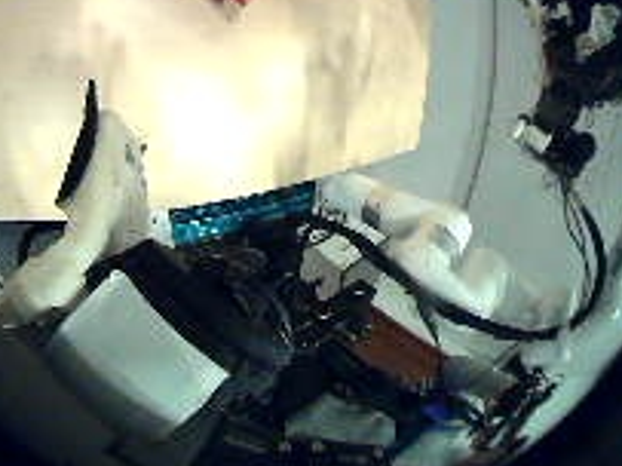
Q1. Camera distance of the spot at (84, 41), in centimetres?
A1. Roughly 11.1 centimetres.

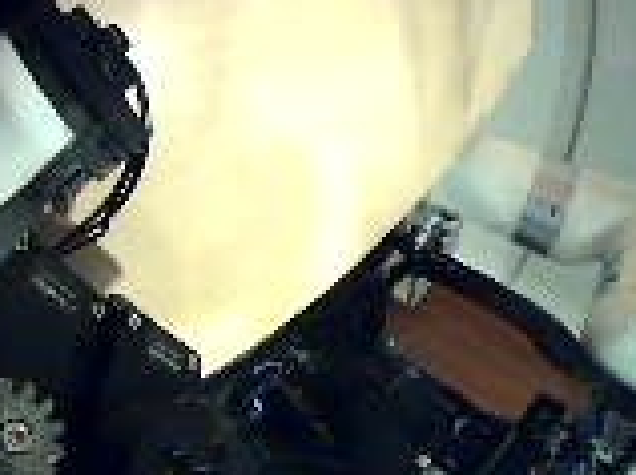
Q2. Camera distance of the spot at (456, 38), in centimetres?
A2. Roughly 19.2 centimetres.

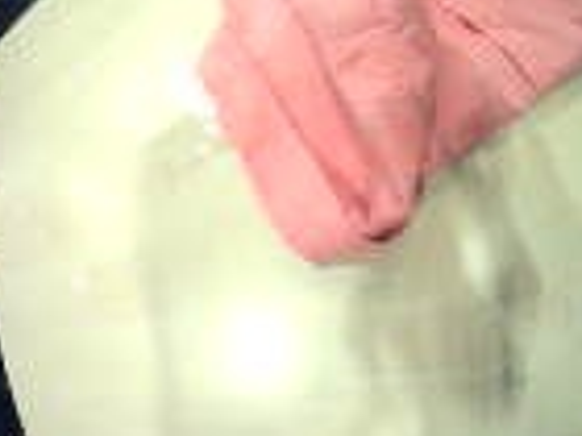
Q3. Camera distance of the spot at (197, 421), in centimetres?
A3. Roughly 18.8 centimetres.

